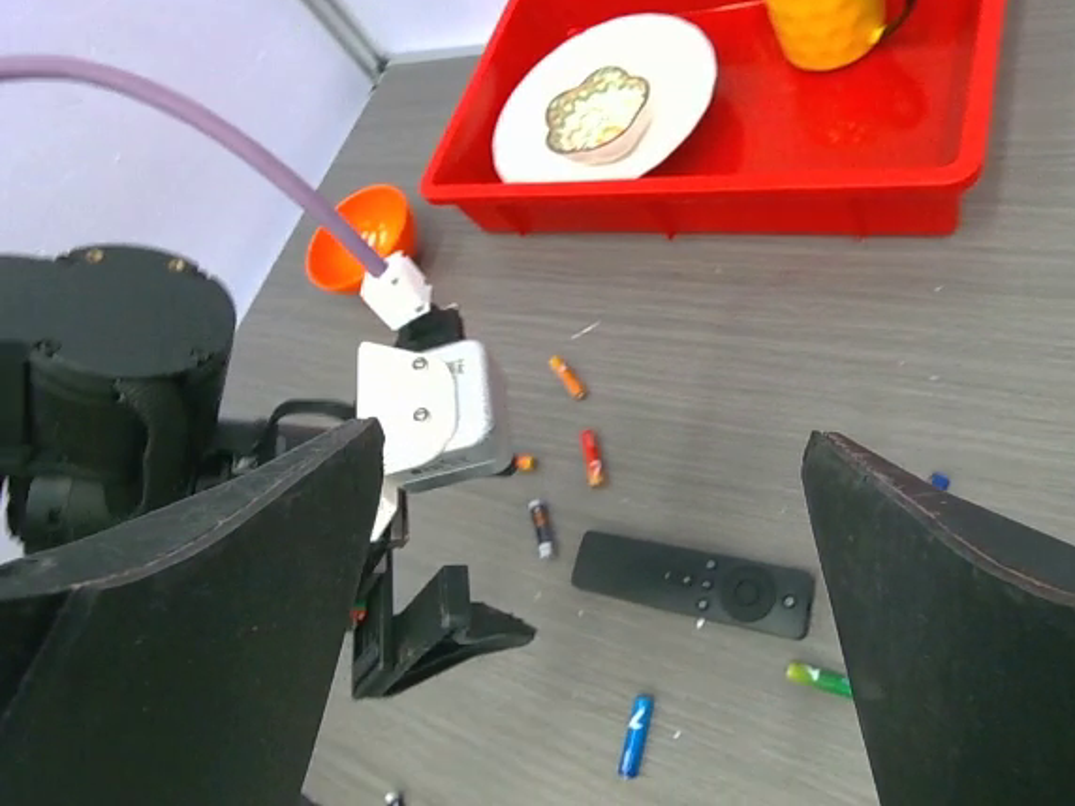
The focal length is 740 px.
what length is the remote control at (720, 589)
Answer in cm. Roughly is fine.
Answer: 15 cm
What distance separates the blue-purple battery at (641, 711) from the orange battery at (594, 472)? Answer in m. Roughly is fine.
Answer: 0.15 m
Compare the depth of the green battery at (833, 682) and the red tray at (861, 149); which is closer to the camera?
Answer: the green battery
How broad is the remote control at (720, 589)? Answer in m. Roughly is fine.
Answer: 0.04 m
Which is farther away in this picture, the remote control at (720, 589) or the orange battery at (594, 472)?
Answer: the orange battery
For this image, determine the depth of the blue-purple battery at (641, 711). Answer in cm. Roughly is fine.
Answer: 42 cm
